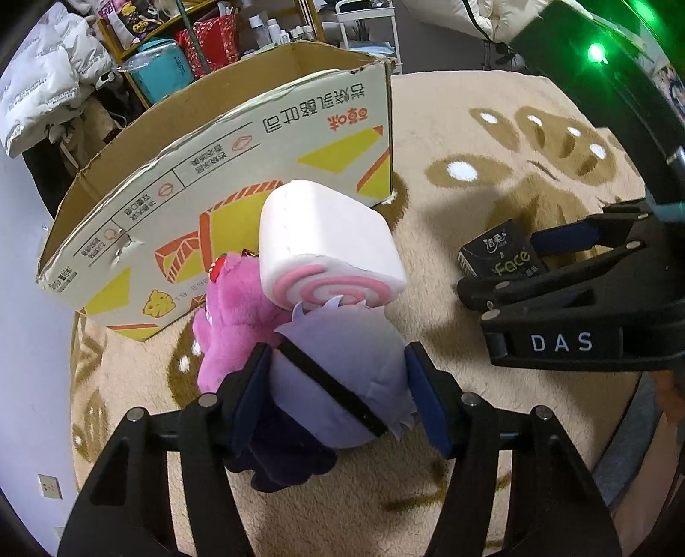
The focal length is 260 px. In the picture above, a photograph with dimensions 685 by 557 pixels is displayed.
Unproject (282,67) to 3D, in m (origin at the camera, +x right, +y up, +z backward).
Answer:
(-0.052, 0.199, -0.184)

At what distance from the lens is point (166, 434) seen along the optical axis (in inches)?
2.30

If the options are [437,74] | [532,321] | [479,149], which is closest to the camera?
[532,321]

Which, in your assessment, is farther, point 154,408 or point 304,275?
point 154,408

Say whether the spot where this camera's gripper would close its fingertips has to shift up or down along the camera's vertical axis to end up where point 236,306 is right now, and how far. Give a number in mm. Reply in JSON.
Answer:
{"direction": "up", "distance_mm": 21}

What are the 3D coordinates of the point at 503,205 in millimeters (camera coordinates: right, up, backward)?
(132, 60, -176)

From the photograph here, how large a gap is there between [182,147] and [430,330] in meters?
0.16

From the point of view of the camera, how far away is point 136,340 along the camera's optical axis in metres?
0.17

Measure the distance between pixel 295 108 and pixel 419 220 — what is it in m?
0.12

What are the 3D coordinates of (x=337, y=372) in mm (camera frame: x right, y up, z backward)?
(0, -35, -95)

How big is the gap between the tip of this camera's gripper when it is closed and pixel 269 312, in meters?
0.04

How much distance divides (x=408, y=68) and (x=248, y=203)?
1.44 meters

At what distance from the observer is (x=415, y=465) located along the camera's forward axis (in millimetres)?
112

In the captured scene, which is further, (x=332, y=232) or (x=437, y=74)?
(x=437, y=74)

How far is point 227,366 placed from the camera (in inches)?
4.48

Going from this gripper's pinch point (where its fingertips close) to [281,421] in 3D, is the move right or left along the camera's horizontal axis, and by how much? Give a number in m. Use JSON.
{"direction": "left", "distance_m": 0.022}

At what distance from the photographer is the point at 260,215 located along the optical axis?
0.15 metres

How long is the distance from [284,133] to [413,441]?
0.565 feet

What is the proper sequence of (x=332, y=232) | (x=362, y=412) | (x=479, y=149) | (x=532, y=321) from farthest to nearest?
1. (x=479, y=149)
2. (x=332, y=232)
3. (x=362, y=412)
4. (x=532, y=321)

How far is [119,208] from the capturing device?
0.296ft

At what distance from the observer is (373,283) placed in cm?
12.7

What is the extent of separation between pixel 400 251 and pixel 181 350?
174 millimetres

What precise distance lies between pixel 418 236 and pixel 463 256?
0.04 meters

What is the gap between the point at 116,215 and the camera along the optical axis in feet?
0.30

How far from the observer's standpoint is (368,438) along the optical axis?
0.10 meters

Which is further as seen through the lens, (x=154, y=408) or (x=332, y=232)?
(x=154, y=408)

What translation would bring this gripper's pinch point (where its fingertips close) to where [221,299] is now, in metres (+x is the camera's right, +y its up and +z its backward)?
(-0.063, 0.024, -0.001)
